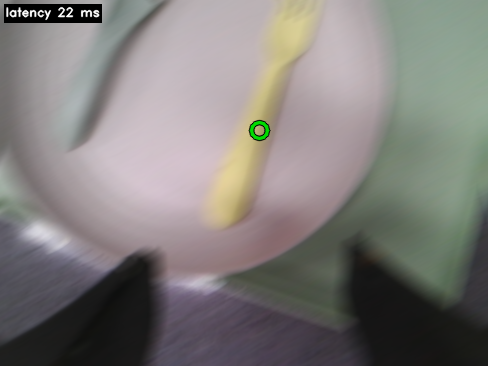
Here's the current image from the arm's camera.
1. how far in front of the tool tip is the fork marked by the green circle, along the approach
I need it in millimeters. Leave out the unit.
131
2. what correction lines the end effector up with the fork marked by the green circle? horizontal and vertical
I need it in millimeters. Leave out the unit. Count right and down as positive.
7, -15
